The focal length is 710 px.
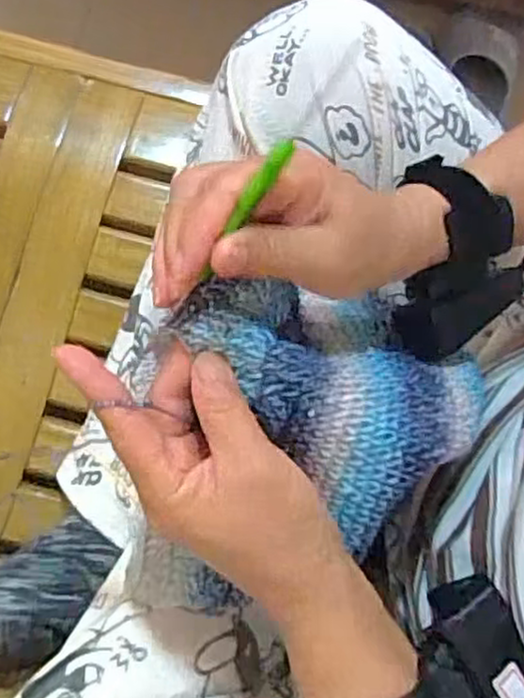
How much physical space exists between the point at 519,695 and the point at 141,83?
522mm

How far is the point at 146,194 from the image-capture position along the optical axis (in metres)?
0.587

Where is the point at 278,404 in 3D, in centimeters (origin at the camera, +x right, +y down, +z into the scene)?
(0.6, 2.2, 32.1)

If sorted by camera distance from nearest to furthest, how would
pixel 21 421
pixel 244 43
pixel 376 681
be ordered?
1. pixel 376 681
2. pixel 244 43
3. pixel 21 421

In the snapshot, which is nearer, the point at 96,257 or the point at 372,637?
the point at 372,637

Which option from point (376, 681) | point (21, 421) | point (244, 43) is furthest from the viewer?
point (21, 421)

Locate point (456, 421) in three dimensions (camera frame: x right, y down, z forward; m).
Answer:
(0.091, 0.030, 0.350)

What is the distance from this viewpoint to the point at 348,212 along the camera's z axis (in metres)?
0.301

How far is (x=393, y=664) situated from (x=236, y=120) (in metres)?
0.291

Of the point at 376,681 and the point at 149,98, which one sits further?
the point at 149,98

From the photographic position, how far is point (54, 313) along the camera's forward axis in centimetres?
58.4

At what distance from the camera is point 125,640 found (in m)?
0.395

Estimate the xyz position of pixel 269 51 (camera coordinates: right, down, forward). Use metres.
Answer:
(0.004, -0.182, 0.404)

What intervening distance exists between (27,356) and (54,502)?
0.383 ft

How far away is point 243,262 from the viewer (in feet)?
0.925

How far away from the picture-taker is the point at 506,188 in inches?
14.28

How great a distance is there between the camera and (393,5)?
36.94 inches

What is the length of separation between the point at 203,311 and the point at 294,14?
215 mm

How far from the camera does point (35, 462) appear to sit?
0.577m

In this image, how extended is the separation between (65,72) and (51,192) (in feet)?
0.389

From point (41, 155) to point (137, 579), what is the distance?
35.5 cm

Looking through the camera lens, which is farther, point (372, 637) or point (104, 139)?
point (104, 139)

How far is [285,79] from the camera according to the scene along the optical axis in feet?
1.325
